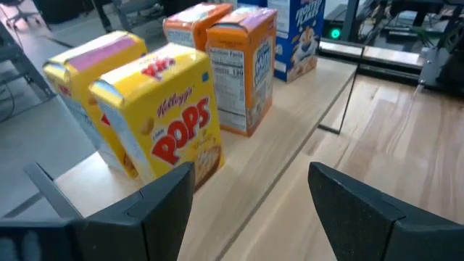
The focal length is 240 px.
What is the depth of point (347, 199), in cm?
7.6
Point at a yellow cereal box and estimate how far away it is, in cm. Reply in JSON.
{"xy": [154, 94], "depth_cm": 14.4}
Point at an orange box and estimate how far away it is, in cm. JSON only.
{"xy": [185, 25], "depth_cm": 22.3}
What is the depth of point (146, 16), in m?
3.465
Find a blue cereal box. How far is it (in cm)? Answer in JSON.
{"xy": [300, 13], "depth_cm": 29.5}
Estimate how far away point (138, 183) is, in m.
0.238
